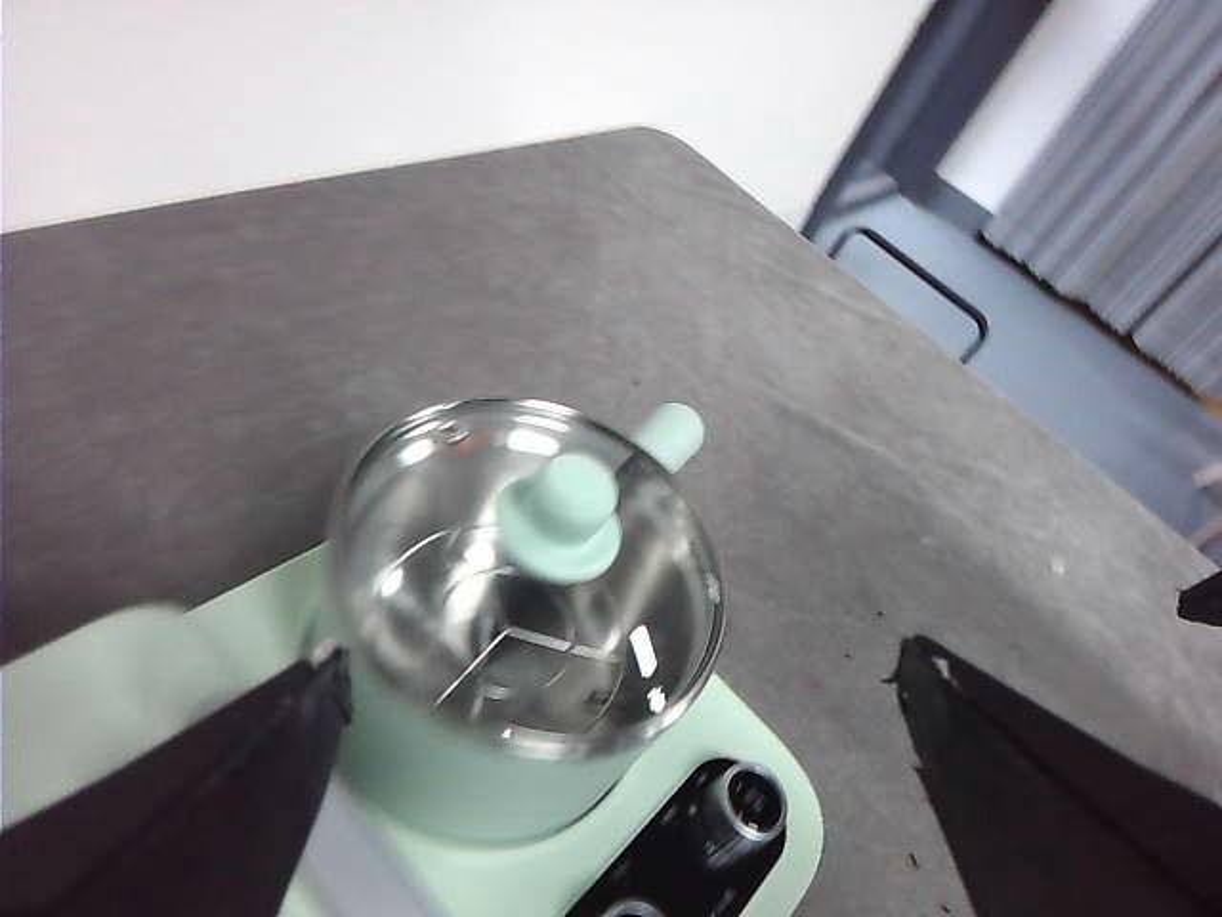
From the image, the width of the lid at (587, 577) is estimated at 0.15 metres.
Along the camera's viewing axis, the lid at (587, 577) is 0.33 metres out.
